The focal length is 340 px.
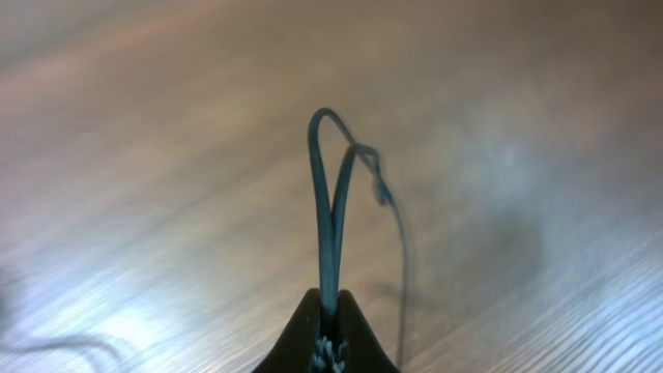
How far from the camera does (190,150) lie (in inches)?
13.02

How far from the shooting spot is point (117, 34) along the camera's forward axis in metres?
0.348

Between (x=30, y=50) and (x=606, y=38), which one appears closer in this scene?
(x=30, y=50)

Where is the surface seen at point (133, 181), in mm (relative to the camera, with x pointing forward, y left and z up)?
(323, 192, 6)

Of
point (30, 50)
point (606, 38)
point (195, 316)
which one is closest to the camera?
point (195, 316)

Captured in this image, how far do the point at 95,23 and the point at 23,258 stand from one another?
0.245 meters

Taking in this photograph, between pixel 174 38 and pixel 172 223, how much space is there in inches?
7.63

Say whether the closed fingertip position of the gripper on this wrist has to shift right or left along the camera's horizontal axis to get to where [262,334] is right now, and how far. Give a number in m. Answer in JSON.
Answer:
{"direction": "left", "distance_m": 0.062}

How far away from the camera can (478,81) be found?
1.178ft

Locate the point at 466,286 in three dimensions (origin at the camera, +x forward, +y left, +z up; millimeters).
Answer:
(321, -129, -95)

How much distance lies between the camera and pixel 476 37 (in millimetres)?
368

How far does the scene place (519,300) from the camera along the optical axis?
0.321 metres

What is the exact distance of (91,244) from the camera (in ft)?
1.020

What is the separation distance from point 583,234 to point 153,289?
421 millimetres

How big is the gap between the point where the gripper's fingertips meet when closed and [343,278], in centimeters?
22.7

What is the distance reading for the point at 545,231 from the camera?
33.4 centimetres

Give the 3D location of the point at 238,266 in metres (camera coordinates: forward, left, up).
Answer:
(0.314, 0.087, -0.074)

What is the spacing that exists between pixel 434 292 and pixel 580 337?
0.147 metres

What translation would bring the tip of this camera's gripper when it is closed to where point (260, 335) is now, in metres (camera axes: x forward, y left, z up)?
(0.209, 0.064, -0.100)

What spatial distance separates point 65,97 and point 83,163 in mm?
72

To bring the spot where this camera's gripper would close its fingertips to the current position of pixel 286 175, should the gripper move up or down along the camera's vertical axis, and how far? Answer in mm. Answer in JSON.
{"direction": "up", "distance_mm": 45}

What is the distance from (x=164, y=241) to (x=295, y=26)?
258 mm

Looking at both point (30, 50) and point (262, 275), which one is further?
point (30, 50)

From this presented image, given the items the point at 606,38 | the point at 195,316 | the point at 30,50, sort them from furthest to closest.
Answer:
the point at 606,38
the point at 30,50
the point at 195,316

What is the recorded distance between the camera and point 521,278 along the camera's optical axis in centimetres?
32.4

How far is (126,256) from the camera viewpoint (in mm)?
311
